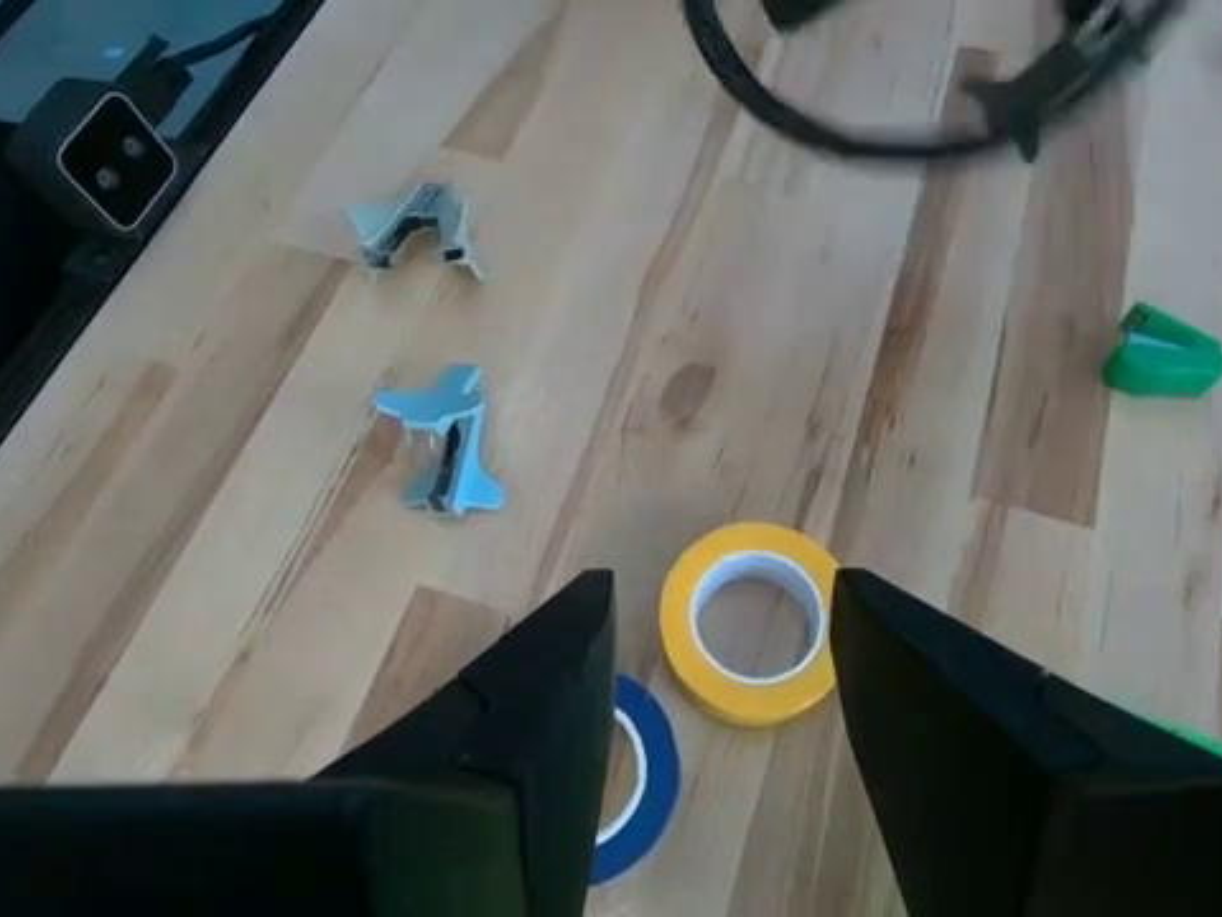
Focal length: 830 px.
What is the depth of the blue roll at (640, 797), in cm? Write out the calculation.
Physical size ≈ 4.9 cm
Endpoints: (631, 867), (654, 692)
Apparent size = sqrt((654 - 631)^2 + (867 - 692)^2) = 177 px
Distance = focal length * physical size / apparent size = 830 * 4.9 / 177 = 23.0 cm
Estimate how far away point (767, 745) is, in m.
0.266
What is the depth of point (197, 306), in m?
0.349
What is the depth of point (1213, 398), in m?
0.311
